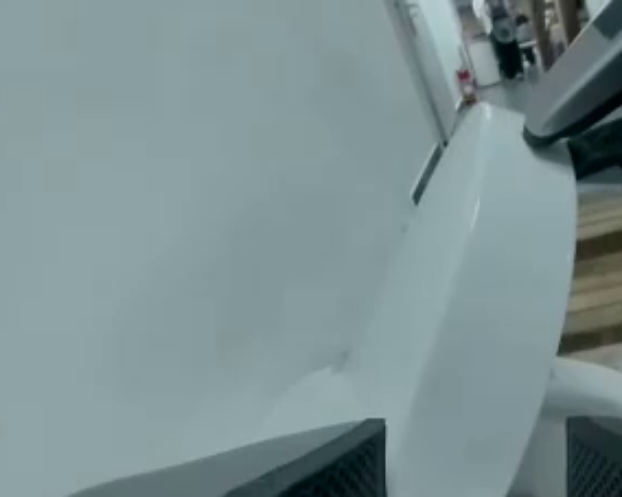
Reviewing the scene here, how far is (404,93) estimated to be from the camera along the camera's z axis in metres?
1.801

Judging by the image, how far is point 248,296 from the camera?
27.04 inches

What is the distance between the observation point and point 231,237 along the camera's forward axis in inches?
27.26

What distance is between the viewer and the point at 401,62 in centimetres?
187.4

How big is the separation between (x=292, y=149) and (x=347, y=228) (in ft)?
0.914

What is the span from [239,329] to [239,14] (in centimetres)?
76.4

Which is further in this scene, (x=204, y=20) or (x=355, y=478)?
(x=204, y=20)

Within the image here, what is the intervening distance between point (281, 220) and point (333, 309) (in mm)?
260

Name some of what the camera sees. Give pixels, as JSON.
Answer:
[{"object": "lid", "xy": [485, 296]}]

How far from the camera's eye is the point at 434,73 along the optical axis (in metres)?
2.327

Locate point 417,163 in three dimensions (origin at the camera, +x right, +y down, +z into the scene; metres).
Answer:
(0.534, -0.464, 1.686)

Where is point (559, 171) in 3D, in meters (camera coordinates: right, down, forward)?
(0.101, -0.035, 0.111)

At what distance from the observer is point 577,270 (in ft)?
2.877

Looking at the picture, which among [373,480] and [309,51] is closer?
[373,480]

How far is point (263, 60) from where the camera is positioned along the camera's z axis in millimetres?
883

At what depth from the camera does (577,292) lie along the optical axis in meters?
0.811

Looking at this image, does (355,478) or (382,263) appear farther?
(382,263)

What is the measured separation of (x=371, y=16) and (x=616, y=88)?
1962mm
